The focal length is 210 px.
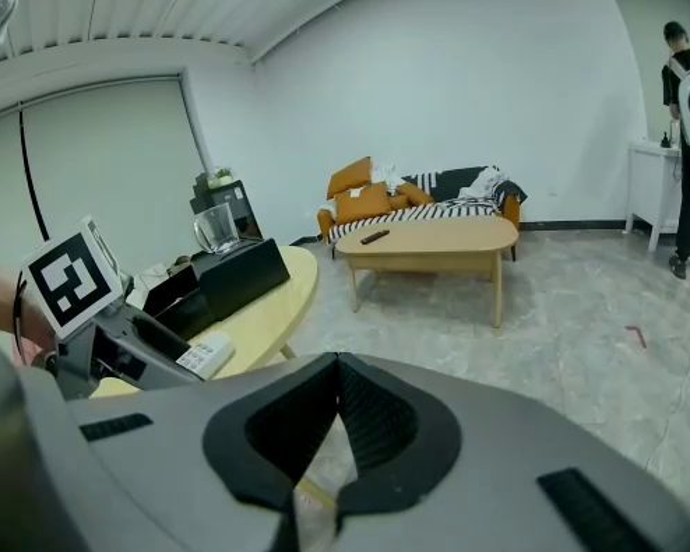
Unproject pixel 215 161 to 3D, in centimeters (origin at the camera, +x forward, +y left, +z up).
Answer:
(186.3, 140.7, 121.4)

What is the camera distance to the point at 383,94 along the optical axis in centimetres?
163.6

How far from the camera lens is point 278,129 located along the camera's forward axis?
92.26 inches

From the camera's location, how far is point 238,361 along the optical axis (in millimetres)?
220

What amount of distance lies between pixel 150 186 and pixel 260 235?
4.145 feet

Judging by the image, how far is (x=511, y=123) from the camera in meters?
1.284

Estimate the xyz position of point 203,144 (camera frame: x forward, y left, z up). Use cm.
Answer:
(175.6, 154.4, 138.9)

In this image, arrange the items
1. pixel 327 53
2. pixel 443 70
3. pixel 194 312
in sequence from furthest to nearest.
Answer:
pixel 327 53
pixel 443 70
pixel 194 312

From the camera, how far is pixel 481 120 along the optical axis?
1.404 m

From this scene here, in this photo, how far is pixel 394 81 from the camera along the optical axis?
152.1 centimetres

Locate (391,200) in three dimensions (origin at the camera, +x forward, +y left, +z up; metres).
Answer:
(1.904, -0.450, 0.708)

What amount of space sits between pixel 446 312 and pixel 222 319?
1187 mm

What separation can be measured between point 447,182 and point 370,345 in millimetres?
1612

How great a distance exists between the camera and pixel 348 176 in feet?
6.769

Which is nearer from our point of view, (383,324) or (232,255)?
(232,255)

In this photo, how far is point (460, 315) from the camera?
3.727 feet

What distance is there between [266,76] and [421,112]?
2.123 m

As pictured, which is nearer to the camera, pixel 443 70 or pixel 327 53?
pixel 443 70

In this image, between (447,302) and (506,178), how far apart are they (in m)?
1.144

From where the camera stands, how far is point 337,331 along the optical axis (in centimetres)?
129.9

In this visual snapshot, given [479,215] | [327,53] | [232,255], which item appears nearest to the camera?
[232,255]

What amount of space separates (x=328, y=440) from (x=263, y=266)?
79.7 cm

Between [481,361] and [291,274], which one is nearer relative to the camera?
[291,274]
